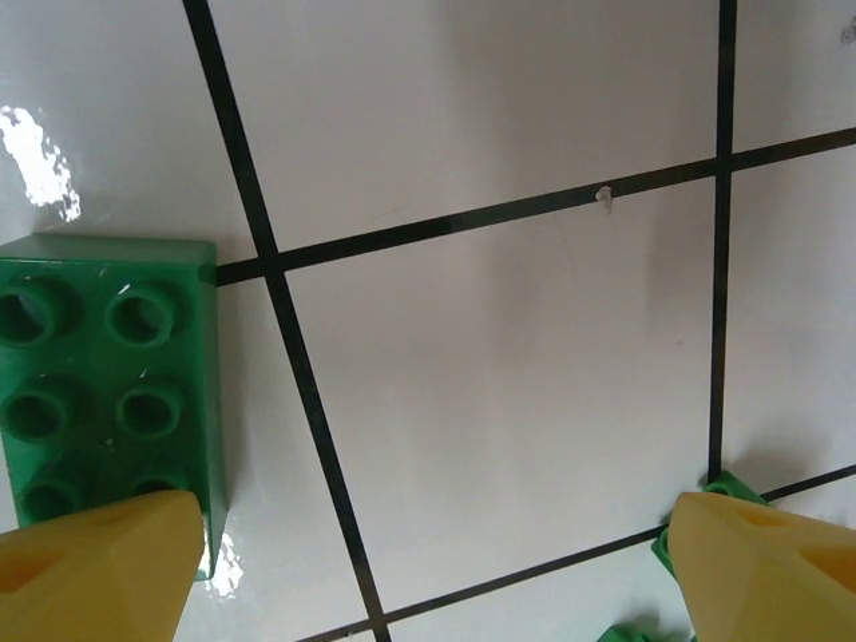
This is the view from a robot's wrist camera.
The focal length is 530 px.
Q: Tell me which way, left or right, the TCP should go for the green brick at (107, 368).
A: Left
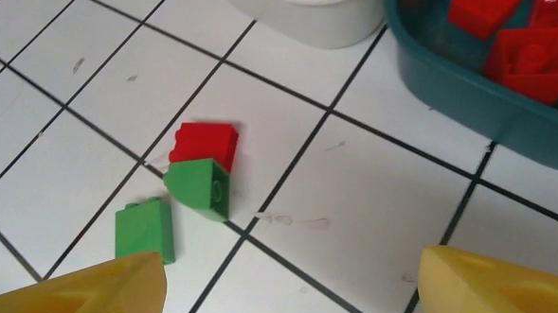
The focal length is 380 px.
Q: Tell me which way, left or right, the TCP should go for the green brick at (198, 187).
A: Left
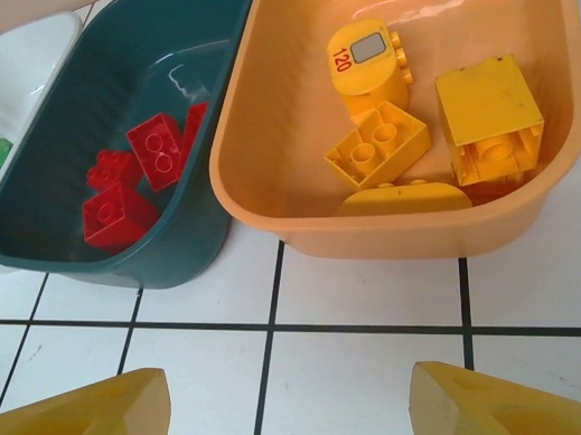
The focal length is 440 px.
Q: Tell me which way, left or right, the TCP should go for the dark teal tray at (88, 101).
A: Left
